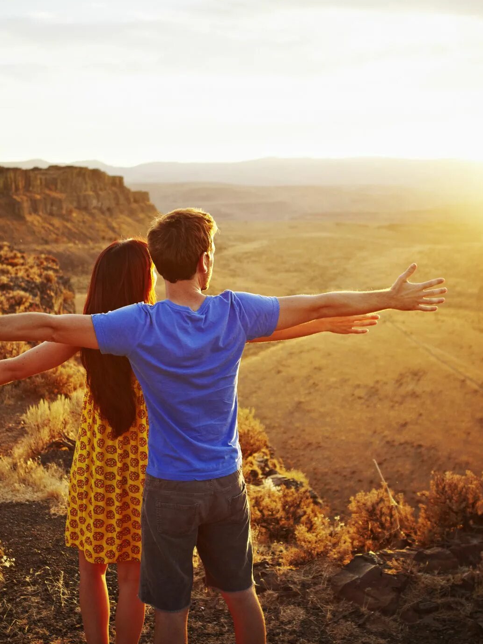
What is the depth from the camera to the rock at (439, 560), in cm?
501.2
